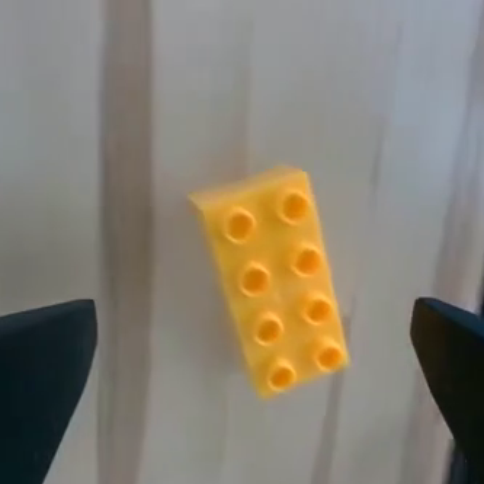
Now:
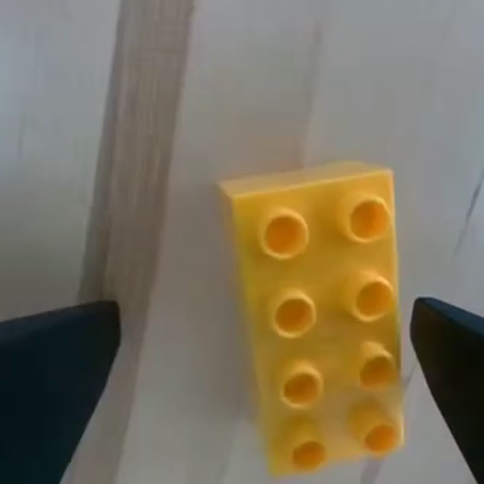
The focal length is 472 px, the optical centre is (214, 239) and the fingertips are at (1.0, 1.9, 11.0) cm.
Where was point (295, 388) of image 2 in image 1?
[265, 332]
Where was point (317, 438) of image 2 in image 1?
[286, 364]
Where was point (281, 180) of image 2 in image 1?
[232, 189]
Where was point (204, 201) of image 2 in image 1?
[180, 206]
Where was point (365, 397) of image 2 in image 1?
[314, 330]
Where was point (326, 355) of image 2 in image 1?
[282, 305]
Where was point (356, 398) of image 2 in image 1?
[308, 331]
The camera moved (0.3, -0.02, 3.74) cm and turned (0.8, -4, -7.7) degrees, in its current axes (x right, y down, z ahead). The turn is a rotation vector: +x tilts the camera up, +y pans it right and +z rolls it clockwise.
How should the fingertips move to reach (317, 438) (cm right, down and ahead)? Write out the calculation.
Same point in image 1: (286, 364)
Lens distortion: small
With the camera's turn undone = (286, 364) rotated by (-0.8, 4, 7.7) degrees = (302, 384)
Shift in y = 384 - 438 = -54 px
Pixels from centre = 384 - 239 = 145 px
Depth = (focal length * move down - pixels from centre * move ahead) / shift = (472 * (-0.02) - 145 * 3.74) / (-54) = (-9.44 - 542.3) / (-54) = -551.74 / (-54) = 10.2 cm
Right of the camera = (x - centre x) * depth / focal length = (317 - 214) * 10.2 / 472 = 2.2 cm
Down from the camera = (y - centre y) * depth / focal length = (438 - 239) * 10.2 / 472 = 4.3 cm
From the fingertips = (right, down, depth) - fingertips = (2.2, 4.3, 10.2) - (1.0, 1.9, 11.0) = (1.2, 2.4, -0.8) cm
Between the fingers? no
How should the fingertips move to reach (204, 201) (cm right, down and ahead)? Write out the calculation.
Same point in image 1: (180, 206)
Lens distortion: small, but there's too little parallax to triangulate reliably
Depth ~ 10.3 cm
Right of the camera = (x - centre x) * depth / focal length = (204 - 214) * 10.3 / 472 = -0.2 cm
Down from the camera = (y - centre y) * depth / focal length = (201 - 239) * 10.3 / 472 = -0.8 cm
From the fingertips = (right, down, depth) - fingertips = (-0.2, -0.8, 10.3) - (1.0, 1.9, 11.0) = (-1.2, -2.7, -0.7) cm
Between the fingers? no
